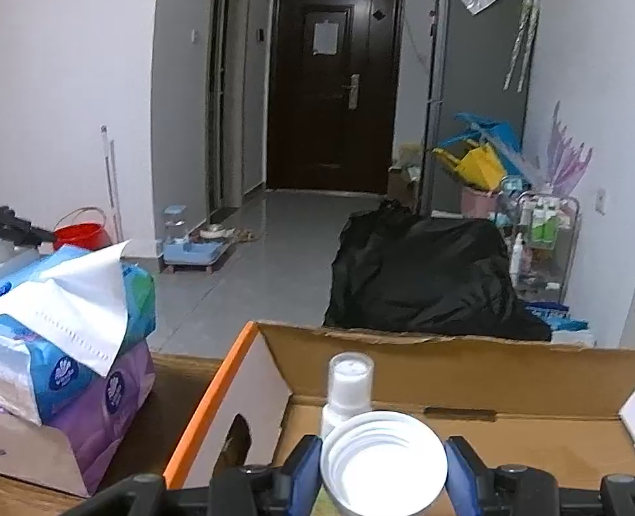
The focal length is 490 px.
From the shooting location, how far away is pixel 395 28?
13.445 ft

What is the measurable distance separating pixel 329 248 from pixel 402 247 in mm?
1728

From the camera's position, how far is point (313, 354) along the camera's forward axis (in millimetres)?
366

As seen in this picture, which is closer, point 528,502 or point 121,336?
point 528,502

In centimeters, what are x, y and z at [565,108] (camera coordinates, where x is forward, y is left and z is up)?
(191.5, -106.3, 70.0)

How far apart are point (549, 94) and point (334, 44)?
8.405 feet

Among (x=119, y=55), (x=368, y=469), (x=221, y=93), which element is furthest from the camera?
(x=221, y=93)

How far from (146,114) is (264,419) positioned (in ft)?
7.96

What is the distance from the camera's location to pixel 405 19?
4046mm

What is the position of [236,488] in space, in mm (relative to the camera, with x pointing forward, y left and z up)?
(91, 17, -46)

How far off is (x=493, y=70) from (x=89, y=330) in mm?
2759

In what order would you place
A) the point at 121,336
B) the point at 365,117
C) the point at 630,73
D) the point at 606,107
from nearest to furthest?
the point at 121,336
the point at 630,73
the point at 606,107
the point at 365,117

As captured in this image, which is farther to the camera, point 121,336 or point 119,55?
point 119,55

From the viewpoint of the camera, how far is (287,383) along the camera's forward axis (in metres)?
0.38

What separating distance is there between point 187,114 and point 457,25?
167.0 centimetres

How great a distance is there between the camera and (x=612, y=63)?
4.716ft

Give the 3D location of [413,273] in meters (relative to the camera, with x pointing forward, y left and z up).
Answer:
(1.367, -0.269, -0.043)

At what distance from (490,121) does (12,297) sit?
2.45 meters

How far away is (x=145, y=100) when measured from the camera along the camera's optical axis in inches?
94.19

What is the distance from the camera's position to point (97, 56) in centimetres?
233.1

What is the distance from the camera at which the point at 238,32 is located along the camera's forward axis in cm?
363.9

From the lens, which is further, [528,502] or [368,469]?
[368,469]

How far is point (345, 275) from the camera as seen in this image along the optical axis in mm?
1315
